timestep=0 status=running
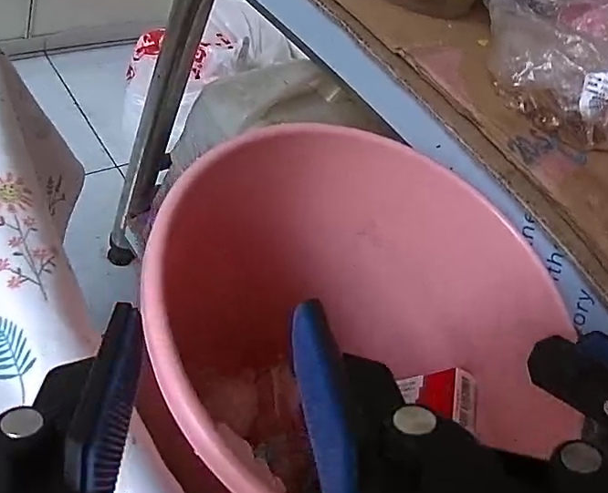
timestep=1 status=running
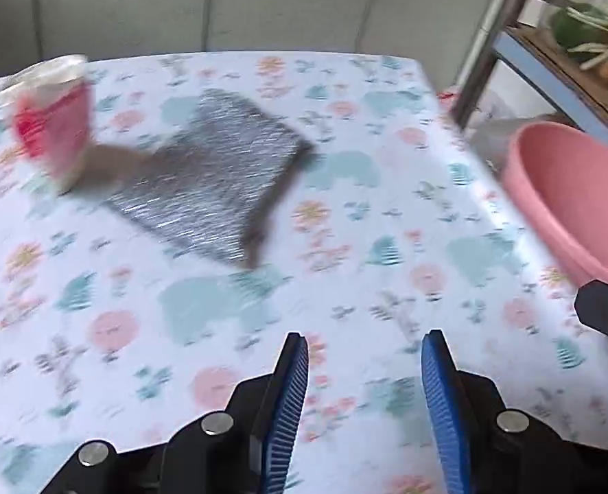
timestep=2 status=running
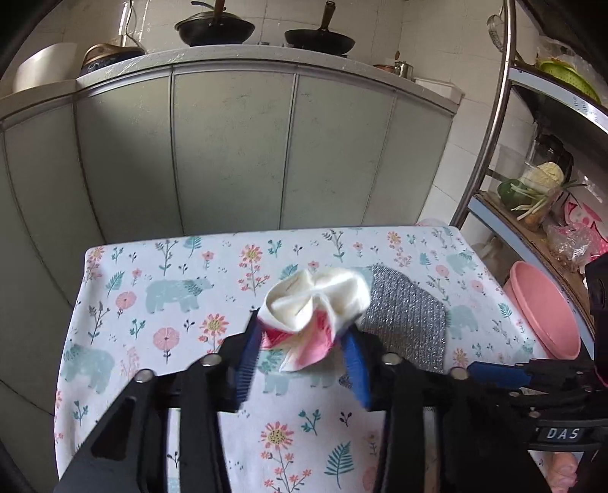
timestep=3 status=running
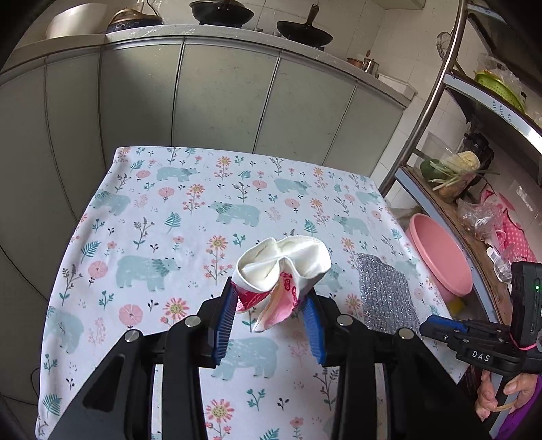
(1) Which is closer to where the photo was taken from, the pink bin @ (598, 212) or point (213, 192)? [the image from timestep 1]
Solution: Point (213, 192)
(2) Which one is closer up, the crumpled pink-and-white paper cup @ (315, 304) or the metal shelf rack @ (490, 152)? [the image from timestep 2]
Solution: The crumpled pink-and-white paper cup
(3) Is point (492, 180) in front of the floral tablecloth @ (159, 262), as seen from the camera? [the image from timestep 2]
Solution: No
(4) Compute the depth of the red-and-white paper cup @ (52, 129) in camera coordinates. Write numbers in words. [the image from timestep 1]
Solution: Nineteen centimetres
